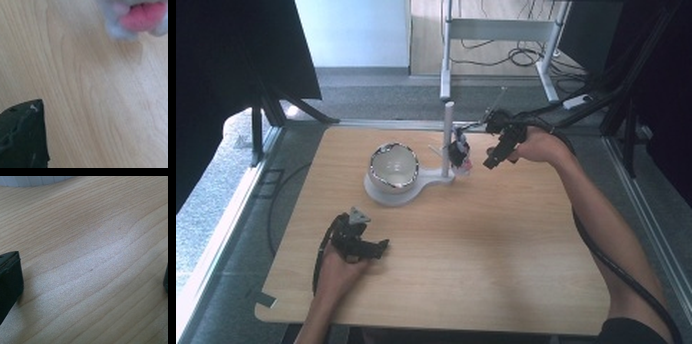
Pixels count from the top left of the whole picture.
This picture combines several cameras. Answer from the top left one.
Measured point to point, the surface at <101, 101> and the surface at <62, 24> are 8 centimeters apart.
The camera sees the surface at <101, 101> at a depth of 27 centimeters.
In camera coordinates, the surface at <154, 65> has a depth of 27 centimeters.
The camera sees the surface at <62, 24> at a depth of 27 centimeters.
The picture puts the surface at <17, 15> at a depth of 28 centimeters.
